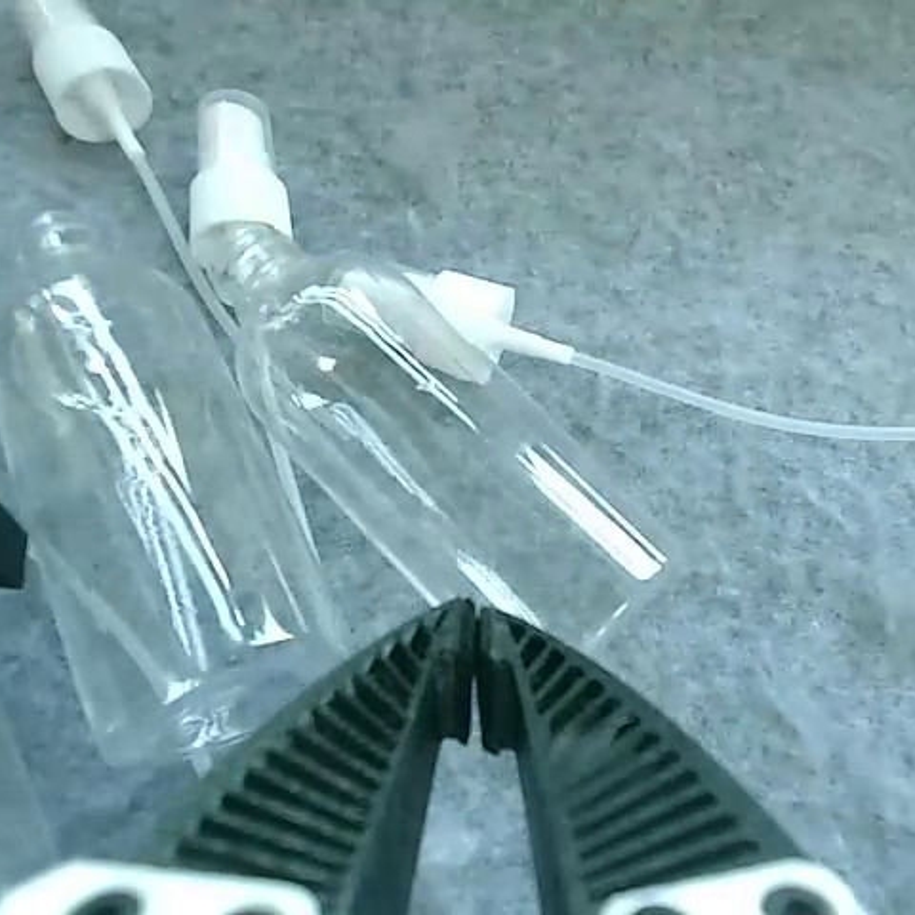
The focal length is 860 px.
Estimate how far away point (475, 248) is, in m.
0.222
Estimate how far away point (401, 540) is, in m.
0.182
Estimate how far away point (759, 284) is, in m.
0.233
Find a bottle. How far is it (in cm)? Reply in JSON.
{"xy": [445, 462], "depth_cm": 19.2}
